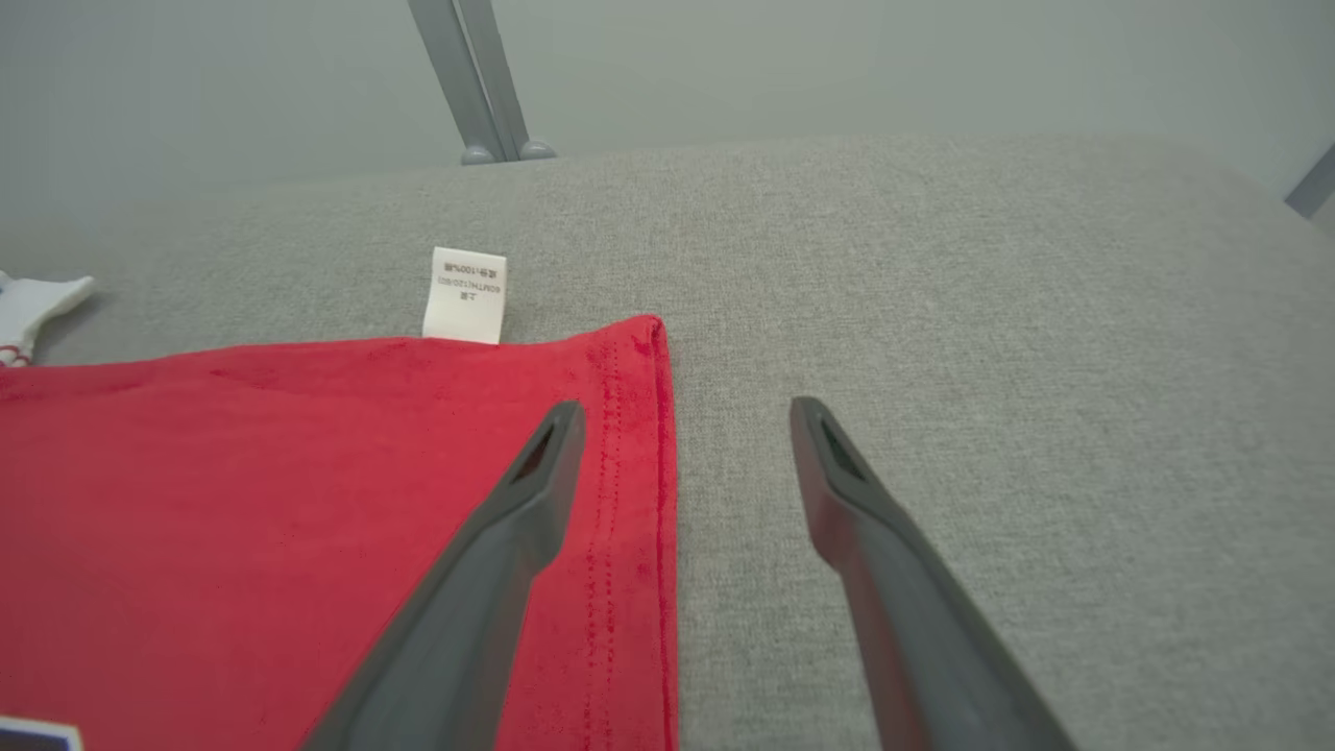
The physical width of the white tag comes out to 26 mm.
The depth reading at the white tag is 183 mm.
